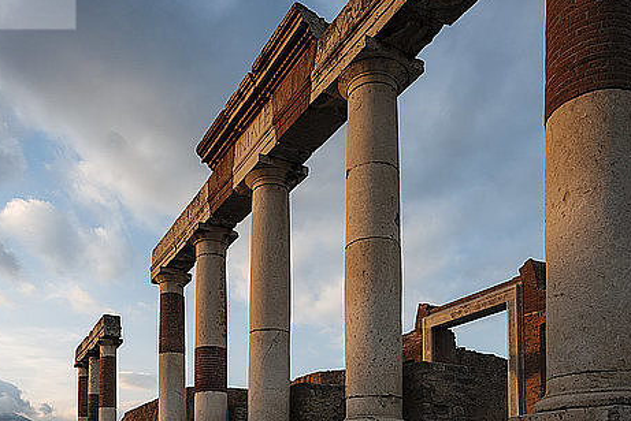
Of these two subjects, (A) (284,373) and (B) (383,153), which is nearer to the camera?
(B) (383,153)

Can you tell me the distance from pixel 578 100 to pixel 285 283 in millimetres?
7163

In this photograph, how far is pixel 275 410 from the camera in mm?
11559

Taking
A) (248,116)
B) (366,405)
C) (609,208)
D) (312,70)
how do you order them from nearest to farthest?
1. (609,208)
2. (366,405)
3. (312,70)
4. (248,116)

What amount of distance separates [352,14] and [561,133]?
179 inches

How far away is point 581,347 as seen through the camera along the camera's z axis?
5.44 meters

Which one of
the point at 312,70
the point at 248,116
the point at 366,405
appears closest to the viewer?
the point at 366,405

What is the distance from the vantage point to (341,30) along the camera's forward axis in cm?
991

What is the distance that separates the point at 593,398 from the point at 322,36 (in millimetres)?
6949

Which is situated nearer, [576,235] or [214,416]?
[576,235]

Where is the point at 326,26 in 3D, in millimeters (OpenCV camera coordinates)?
(168, -2867, 11263)

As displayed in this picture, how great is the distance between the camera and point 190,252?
1750 centimetres

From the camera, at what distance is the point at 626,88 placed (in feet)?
18.6

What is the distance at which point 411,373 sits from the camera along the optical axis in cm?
1005

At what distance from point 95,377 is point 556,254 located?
26631 millimetres

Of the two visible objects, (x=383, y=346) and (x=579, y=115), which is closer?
(x=579, y=115)

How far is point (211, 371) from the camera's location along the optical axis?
585 inches

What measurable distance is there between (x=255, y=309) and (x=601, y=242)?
7.37 meters

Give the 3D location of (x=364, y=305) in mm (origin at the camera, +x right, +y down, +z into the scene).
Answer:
(586, 1138, 8716)

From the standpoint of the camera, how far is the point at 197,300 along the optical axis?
1540 centimetres

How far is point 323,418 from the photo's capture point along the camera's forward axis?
474 inches

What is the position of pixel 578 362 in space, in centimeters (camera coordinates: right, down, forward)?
(192, 112, 542)

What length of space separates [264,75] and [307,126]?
4.99 feet
